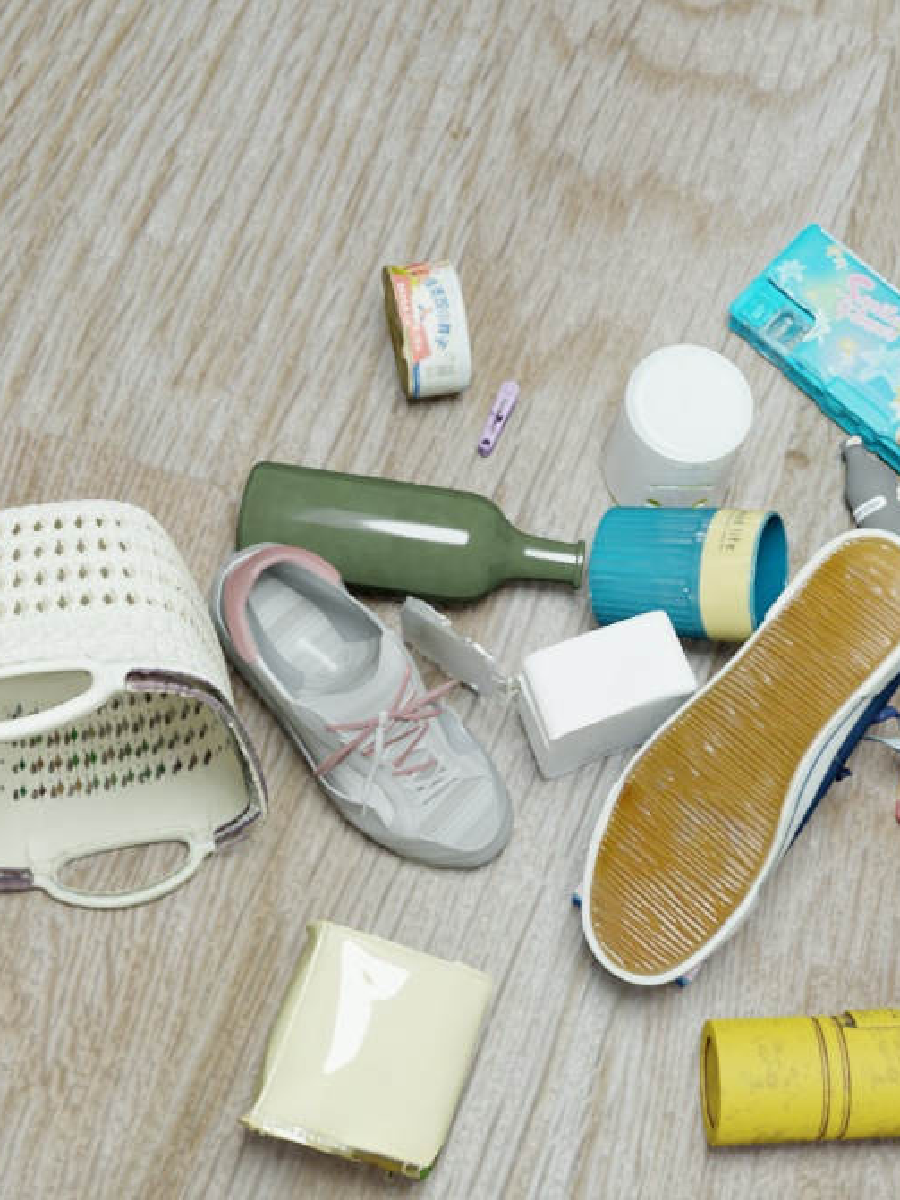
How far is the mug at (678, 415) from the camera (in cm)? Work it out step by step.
Opposite edges: (678, 344), (677, 507)
Actual size across the line of sight ≈ 10.4 cm
Size in pixels = √((678 - 677)² + (507 - 344)²) = 163 px
Focal length ≈ 1640 px
Depth = focal length · actual size / size in pixels = 1640 · 10.4 / 163 = 104.6 cm
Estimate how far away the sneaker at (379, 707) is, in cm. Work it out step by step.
Opposite edges: (250, 545), (477, 866)
Actual size across the line of sight ≈ 22.4 cm
Size in pixels = √((477 - 250)² + (866 - 545)²) = 393 px
Depth = focal length · actual size / size in pixels = 1640 · 22.4 / 393 = 93.5 cm
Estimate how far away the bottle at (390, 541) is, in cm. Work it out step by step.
Opposite edges: (238, 512), (584, 567)
Actual size across the line of sight ≈ 21.5 cm
Size in pixels = √((584 - 238)² + (567 - 512)²) = 350 px
Depth = focal length · actual size / size in pixels = 1640 · 21.5 / 350 = 100.7 cm
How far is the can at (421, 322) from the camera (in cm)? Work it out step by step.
Opposite edges: (417, 263), (439, 398)
Actual size across the line of sight ≈ 8.8 cm
Size in pixels = √((439 - 417)² + (398 - 263)²) = 137 px
Depth = focal length · actual size / size in pixels = 1640 · 8.8 / 137 = 105.3 cm
